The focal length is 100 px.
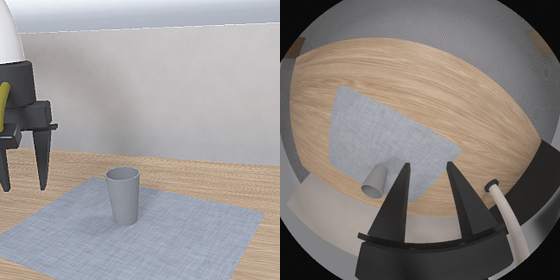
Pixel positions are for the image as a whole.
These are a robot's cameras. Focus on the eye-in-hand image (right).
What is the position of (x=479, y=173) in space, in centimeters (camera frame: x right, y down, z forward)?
(26.2, 14.8, 36.3)

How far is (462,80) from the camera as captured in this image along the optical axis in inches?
8.67

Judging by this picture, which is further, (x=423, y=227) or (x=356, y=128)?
(x=423, y=227)

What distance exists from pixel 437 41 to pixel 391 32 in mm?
458

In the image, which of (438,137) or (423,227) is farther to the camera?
(423,227)

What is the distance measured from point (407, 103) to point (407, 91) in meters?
0.03

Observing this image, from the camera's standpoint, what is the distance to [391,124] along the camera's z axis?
10.62 inches

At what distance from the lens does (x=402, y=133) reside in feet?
0.92

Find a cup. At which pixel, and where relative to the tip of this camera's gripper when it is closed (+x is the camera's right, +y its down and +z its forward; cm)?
(376, 182), offset (-13.5, 8.0, 9.9)

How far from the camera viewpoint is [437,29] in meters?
0.51

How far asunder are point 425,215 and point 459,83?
2.304 ft

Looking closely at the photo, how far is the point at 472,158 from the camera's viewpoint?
1.071 ft

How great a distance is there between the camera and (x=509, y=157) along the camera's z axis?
1.111ft

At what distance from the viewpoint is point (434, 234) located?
0.51 m

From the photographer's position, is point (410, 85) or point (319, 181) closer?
point (410, 85)

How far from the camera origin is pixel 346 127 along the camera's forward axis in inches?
10.50

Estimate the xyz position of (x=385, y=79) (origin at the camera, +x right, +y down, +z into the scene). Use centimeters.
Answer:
(-9.2, -15.9, 21.7)

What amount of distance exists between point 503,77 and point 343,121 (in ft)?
4.76
